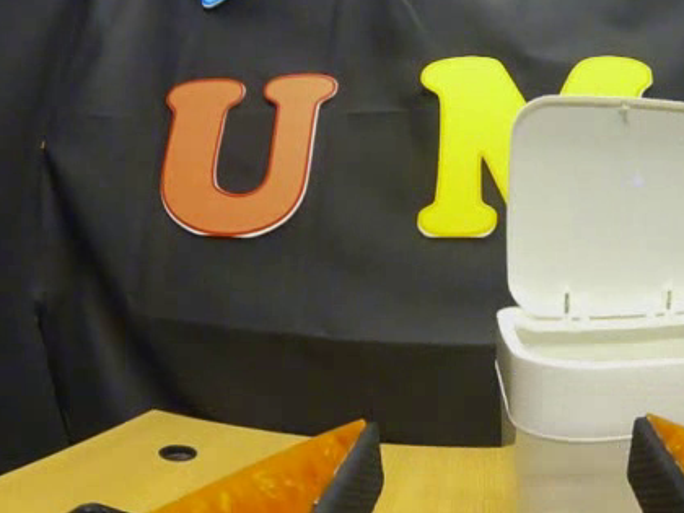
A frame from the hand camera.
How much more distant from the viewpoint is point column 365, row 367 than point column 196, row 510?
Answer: The gap is 595 millimeters.
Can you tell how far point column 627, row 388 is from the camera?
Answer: About 187 millimeters from the camera.
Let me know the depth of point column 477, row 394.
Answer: It's roughly 657 millimeters from the lens.
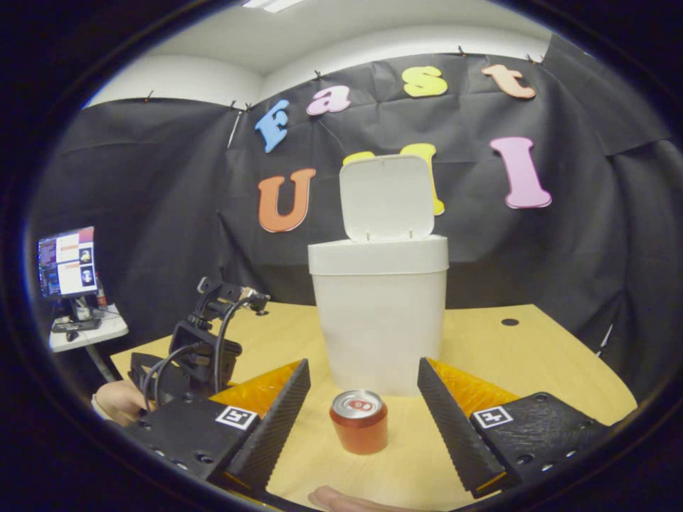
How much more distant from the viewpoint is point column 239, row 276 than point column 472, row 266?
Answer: The gap is 472 millimeters.
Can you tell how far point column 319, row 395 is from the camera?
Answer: About 337 millimeters from the camera.
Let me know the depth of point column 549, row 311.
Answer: It's roughly 521 millimeters from the lens.
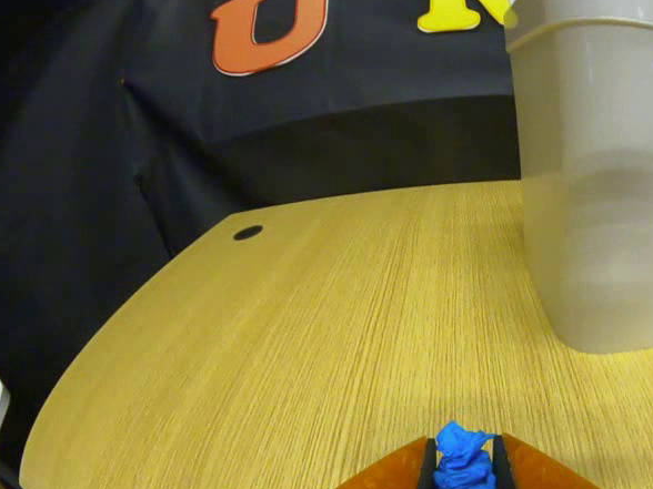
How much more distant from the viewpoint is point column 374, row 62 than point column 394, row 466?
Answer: The gap is 444 millimeters.
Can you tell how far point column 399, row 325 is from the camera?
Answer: About 266 millimeters from the camera.
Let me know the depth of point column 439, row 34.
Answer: It's roughly 493 millimeters from the lens.
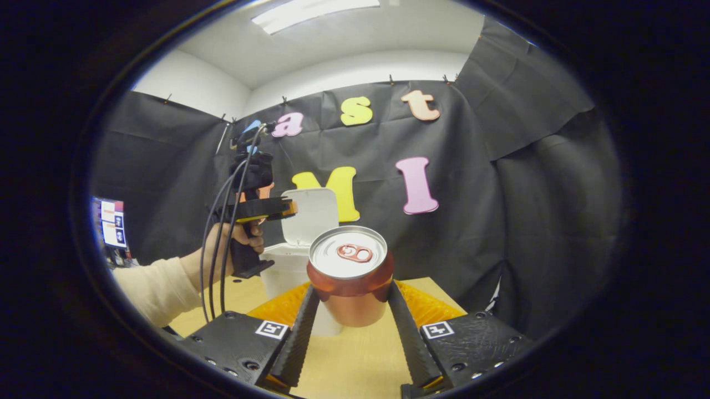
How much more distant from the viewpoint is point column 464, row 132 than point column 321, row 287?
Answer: The gap is 626 millimeters.
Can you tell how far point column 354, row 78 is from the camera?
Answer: About 1012 millimeters from the camera.
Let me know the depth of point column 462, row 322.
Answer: It's roughly 58 millimeters from the lens.
